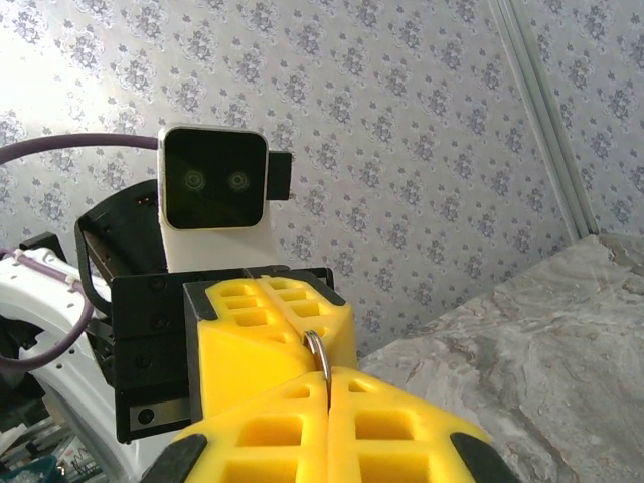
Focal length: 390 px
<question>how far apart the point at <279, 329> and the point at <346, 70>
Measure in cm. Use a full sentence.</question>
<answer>Between the point at <279, 329> and the point at <346, 70>, the distance is 68.0 centimeters.</answer>
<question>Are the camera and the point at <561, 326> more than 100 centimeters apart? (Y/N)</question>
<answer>N</answer>
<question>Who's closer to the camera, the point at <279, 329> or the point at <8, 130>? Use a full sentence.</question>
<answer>Out of the point at <279, 329> and the point at <8, 130>, closest to the camera is the point at <279, 329>.</answer>
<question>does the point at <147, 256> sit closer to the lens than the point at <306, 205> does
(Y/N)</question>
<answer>Y</answer>
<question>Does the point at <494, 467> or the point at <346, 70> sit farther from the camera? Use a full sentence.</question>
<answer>For the point at <494, 467> versus the point at <346, 70>, the deeper object is the point at <346, 70>.</answer>
